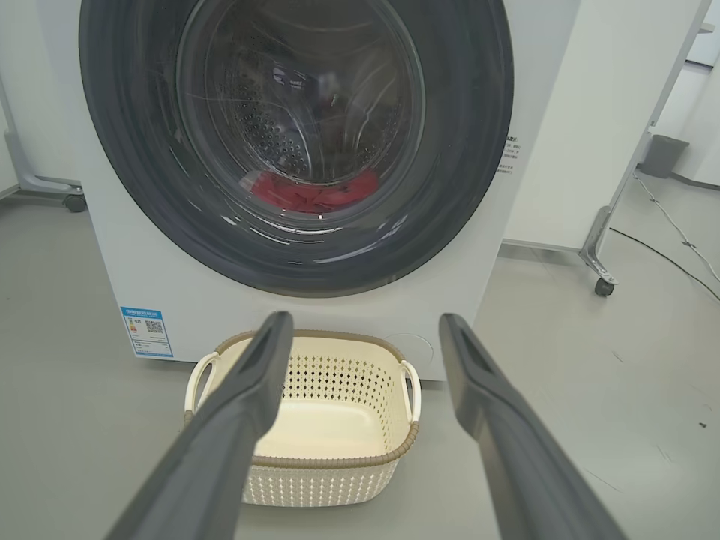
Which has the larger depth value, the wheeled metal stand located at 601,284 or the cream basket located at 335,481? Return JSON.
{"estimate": "wheeled metal stand"}
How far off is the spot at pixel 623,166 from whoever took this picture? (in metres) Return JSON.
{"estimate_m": 1.078}
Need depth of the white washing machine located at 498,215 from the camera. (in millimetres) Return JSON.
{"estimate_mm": 513}
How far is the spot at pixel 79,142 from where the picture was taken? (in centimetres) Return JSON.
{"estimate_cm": 47.0}
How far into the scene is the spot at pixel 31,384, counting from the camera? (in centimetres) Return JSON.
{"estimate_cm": 61.1}
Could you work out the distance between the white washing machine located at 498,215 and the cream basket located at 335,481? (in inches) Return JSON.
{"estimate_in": 16.0}
